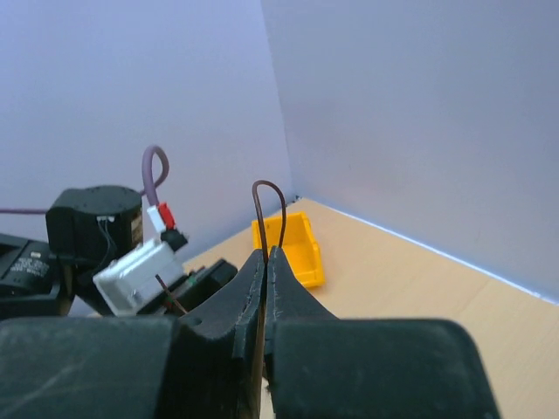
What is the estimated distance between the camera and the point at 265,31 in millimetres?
798

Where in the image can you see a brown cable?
(259, 219)

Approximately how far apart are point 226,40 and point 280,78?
156 millimetres

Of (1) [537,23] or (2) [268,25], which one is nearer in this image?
(1) [537,23]

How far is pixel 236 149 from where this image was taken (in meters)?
0.84

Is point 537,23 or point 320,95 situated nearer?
point 537,23

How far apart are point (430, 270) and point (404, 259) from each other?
0.172 feet

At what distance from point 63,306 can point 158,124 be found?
49.4cm

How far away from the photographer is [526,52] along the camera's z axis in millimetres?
445

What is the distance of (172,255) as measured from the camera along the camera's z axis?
9.15 inches

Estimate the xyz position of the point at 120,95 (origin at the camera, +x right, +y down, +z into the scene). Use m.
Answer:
(-0.304, -0.220, 0.648)

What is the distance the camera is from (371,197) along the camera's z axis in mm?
776

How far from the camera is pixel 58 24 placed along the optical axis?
21.95 inches

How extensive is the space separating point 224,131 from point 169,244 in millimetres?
619

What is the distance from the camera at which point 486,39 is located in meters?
0.47

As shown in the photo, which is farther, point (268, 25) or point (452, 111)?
point (268, 25)

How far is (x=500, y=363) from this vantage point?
18.58 inches

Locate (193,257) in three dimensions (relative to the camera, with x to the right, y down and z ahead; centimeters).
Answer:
(-21.7, 11.2, 85.4)
